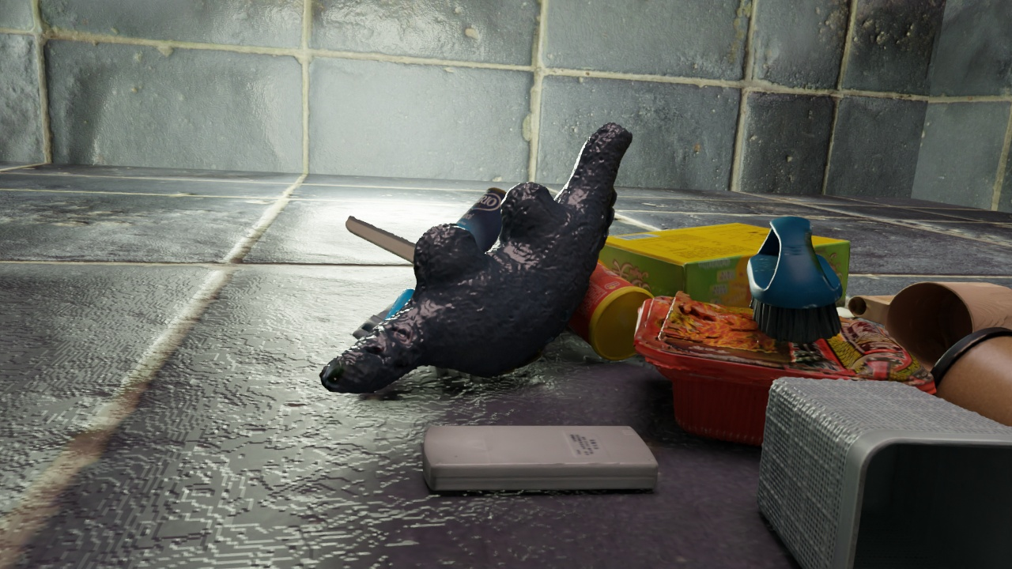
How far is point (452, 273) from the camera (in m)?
0.55
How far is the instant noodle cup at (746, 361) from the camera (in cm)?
52.6
